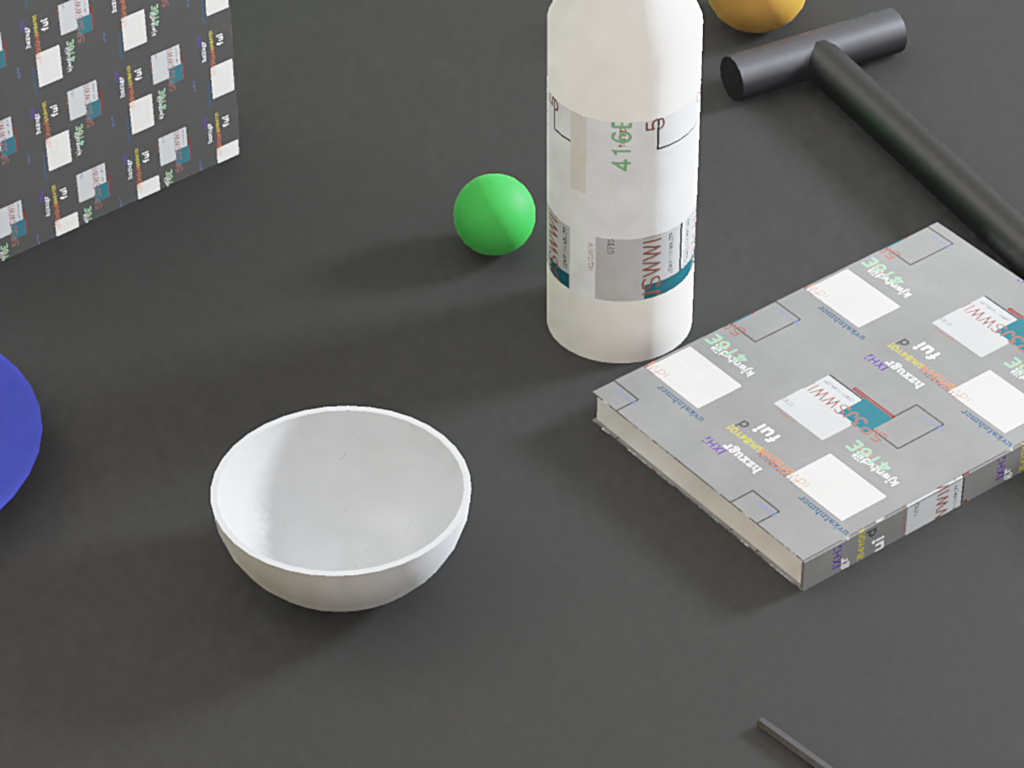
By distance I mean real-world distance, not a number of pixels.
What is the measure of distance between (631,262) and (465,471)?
0.167 metres

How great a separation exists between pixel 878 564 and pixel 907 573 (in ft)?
0.049

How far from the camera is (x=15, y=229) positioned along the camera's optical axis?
175.9 centimetres

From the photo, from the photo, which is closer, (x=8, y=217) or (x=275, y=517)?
(x=275, y=517)

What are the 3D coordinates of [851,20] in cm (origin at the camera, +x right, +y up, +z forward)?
(19.7, 21.1, 189.9)

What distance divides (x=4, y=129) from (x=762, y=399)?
1.390 ft

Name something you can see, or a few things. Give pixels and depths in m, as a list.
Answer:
- book (841,406): 1.635 m
- bowl (341,506): 1.596 m

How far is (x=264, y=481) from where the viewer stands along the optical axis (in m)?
1.583

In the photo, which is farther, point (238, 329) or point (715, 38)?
point (715, 38)

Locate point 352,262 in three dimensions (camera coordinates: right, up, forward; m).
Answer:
(-0.086, 0.065, 1.763)

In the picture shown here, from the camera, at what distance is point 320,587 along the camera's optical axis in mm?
1500

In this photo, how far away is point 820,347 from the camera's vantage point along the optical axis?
1.672 meters

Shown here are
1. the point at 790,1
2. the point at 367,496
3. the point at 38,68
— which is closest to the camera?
the point at 367,496

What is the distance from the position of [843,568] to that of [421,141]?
418 mm

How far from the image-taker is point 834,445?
161.1cm

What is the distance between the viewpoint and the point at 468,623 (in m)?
1.541

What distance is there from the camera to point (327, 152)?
6.048 ft

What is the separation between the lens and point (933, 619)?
5.057 ft
